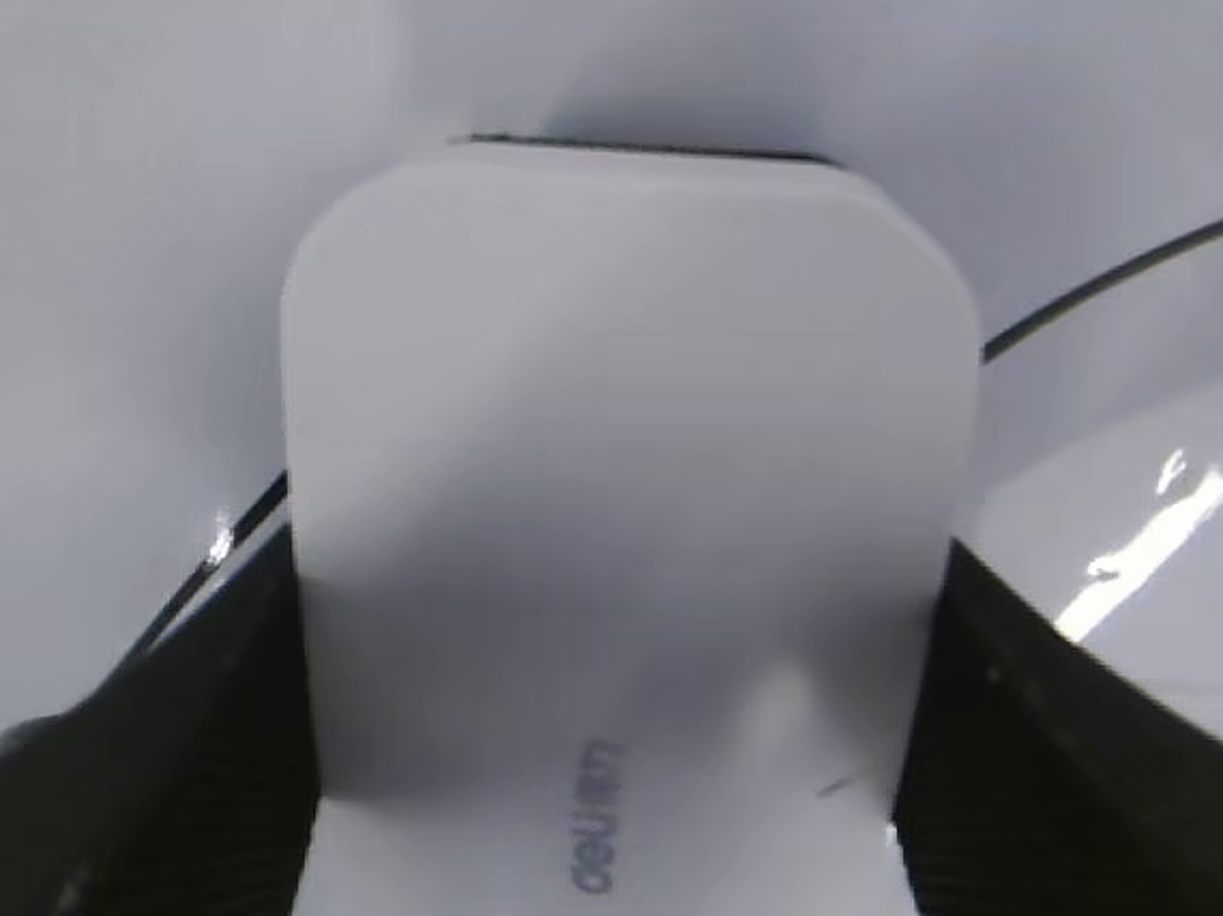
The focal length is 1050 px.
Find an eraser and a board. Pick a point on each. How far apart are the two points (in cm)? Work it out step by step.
Eraser: at (629, 380), depth ≈ 9.2 cm
Board: at (629, 18), depth ≈ 12.1 cm
Gap across the image ≈ 4.1 cm
Depth gap = 12.1 - 9.2 = 2.9 cm
Straight-line distance = sqrt(gap across the image^2 + depth gap^2) = sqrt(4.1^2 + 2.9^2) = 5.0 cm
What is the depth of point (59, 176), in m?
0.13
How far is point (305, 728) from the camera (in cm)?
10.1
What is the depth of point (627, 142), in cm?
12.6
